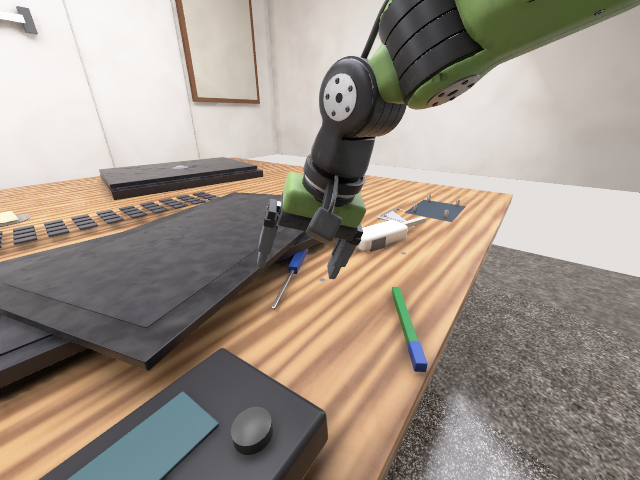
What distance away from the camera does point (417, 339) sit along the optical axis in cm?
50.2

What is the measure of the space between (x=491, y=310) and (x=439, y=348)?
5.077 feet

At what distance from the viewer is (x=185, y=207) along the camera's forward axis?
1.284 meters

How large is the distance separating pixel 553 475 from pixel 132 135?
3041mm

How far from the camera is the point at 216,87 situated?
2538mm

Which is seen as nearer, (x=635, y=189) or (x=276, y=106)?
(x=635, y=189)

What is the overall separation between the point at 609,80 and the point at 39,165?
139.09 inches

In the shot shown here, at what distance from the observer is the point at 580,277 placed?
6.905 feet

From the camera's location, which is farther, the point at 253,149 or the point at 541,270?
the point at 253,149

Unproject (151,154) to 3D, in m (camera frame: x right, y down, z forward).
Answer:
(-1.398, -0.710, 2.289)

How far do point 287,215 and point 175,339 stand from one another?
27.9 centimetres

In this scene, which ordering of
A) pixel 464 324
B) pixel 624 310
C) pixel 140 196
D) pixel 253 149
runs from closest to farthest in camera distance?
pixel 140 196 → pixel 464 324 → pixel 624 310 → pixel 253 149

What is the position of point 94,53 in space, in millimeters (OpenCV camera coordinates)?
(-1523, -1260, 1863)

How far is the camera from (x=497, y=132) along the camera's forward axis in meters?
2.001

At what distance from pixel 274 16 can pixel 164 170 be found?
7.094 ft

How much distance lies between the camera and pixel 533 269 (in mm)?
2216

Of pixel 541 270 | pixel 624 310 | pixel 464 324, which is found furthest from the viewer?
pixel 541 270

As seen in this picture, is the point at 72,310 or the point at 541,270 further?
the point at 541,270

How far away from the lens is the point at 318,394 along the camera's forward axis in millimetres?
424

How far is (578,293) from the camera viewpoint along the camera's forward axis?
1.919 m

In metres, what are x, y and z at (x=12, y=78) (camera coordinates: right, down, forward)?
(-1.797, -0.944, 1.612)

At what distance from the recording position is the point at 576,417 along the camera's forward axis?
1138 millimetres

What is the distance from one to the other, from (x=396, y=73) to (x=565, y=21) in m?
0.098
